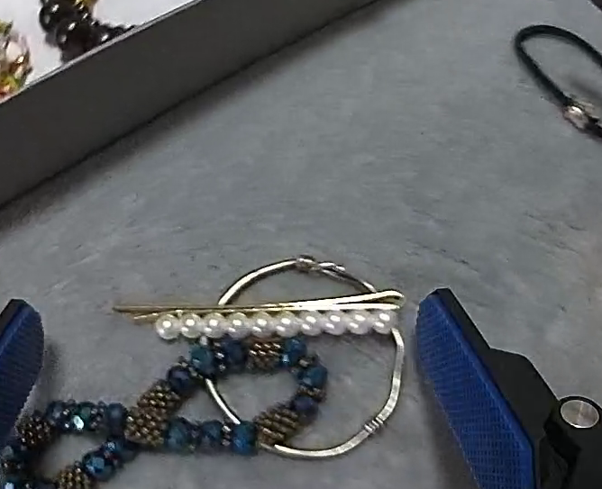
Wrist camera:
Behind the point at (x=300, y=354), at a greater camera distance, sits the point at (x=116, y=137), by 3 cm.
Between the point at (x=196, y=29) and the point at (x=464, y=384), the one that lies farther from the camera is the point at (x=196, y=29).
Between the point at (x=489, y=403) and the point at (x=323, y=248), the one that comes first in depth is the point at (x=489, y=403).
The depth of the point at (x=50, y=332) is 12 cm.
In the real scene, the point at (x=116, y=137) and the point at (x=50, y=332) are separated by 6 cm, point to point.
